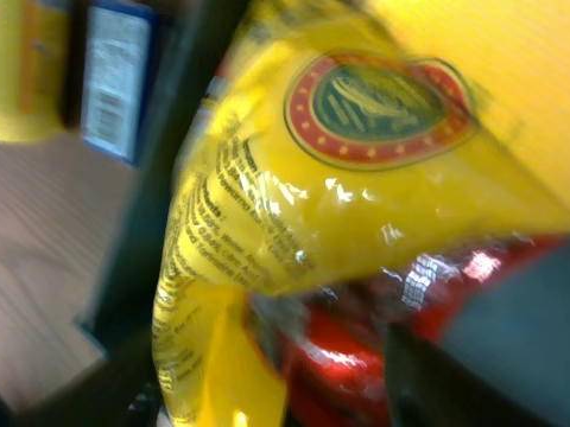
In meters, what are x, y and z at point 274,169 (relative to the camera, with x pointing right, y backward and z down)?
(-0.002, -0.082, -0.009)

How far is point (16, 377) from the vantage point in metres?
0.335

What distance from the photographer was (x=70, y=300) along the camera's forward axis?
27.7 cm

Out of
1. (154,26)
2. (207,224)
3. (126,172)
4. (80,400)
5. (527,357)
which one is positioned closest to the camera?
(80,400)

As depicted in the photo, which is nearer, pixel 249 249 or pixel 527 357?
pixel 249 249

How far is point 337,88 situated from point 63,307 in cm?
28.1

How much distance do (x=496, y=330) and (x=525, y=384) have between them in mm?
24

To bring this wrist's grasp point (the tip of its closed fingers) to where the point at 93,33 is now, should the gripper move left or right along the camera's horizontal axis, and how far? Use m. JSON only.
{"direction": "left", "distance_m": 0.093}

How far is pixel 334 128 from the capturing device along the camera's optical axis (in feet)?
0.285

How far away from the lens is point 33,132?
21.5cm

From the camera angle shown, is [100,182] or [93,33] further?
[100,182]

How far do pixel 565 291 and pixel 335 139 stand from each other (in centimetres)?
11.6

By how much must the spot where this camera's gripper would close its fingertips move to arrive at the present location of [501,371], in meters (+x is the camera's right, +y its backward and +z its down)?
(0.091, -0.062, 0.029)

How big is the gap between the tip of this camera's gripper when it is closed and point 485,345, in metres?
0.107

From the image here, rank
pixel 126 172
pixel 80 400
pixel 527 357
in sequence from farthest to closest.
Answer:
pixel 126 172, pixel 527 357, pixel 80 400

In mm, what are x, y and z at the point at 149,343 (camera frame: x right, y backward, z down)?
(-31, -86, 29)

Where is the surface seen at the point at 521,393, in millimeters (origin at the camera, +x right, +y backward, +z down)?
(94, -156, 71)

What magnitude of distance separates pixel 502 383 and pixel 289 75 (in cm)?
14.9

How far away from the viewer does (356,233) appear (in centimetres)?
8.2

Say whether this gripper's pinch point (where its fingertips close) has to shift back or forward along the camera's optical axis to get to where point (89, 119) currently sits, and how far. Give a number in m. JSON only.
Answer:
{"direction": "forward", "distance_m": 0.108}

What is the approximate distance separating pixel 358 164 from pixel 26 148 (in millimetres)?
274

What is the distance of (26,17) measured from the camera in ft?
0.615

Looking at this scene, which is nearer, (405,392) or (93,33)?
(405,392)

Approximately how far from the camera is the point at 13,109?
20.0 cm

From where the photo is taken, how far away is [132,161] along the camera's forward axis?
0.197 m

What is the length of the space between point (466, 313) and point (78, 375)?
281mm

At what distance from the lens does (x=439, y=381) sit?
0.225 feet
